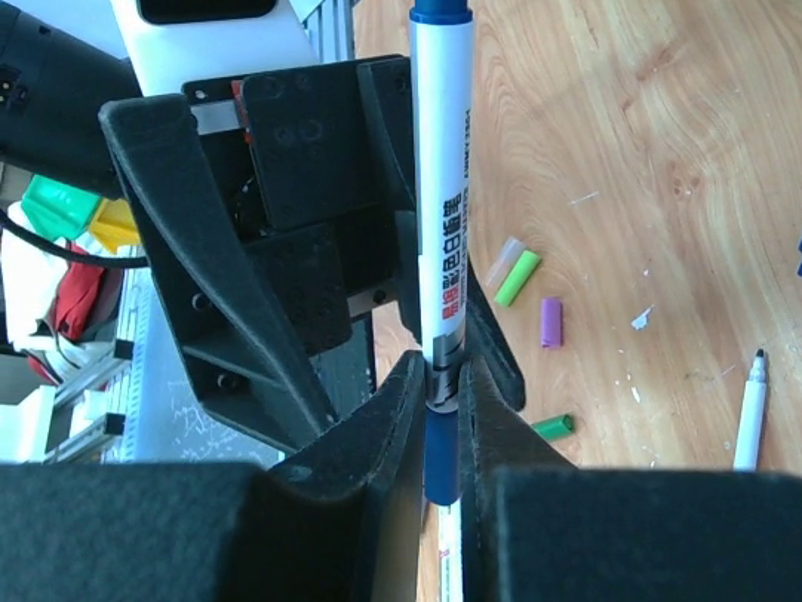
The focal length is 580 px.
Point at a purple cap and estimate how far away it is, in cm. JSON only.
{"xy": [552, 310], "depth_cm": 36.3}
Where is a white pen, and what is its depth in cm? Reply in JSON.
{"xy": [756, 389], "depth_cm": 27.3}
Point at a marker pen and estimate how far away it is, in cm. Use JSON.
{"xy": [439, 18], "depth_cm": 9.1}
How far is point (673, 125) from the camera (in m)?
0.347
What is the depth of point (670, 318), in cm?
31.8
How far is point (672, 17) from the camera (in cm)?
36.7
